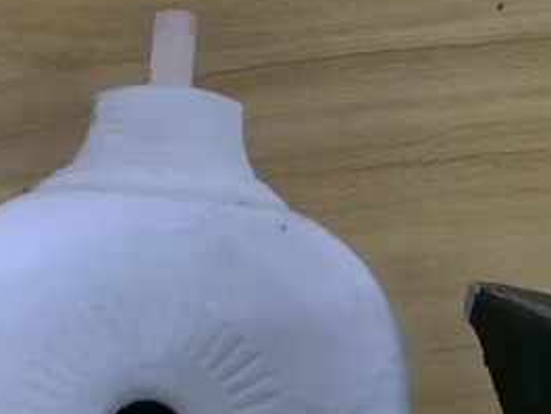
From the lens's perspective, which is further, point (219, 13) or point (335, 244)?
point (219, 13)

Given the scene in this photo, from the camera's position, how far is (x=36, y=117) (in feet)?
0.422

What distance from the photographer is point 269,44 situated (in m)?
0.141

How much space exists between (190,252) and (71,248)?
1.2 cm

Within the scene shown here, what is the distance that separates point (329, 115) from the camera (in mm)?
139

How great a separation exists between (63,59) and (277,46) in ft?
0.119

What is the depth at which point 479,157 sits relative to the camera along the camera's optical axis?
0.143m

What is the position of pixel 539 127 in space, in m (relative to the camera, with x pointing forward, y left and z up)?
(0.147, -0.043, 0.013)

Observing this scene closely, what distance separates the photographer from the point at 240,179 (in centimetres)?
9.7

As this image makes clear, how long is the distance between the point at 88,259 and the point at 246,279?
0.017 meters

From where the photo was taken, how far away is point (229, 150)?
10.1 cm

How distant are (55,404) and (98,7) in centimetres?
8.0

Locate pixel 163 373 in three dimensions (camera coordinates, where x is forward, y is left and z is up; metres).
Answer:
(0.082, 0.011, -0.017)

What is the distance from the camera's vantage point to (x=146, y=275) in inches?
3.29

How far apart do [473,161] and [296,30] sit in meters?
0.037

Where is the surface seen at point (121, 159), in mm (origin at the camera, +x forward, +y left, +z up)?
(94, 18, 6)

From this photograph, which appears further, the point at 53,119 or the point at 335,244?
the point at 53,119

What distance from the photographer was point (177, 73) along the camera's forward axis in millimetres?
127

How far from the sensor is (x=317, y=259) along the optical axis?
87 millimetres

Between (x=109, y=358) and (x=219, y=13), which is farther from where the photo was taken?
(x=219, y=13)
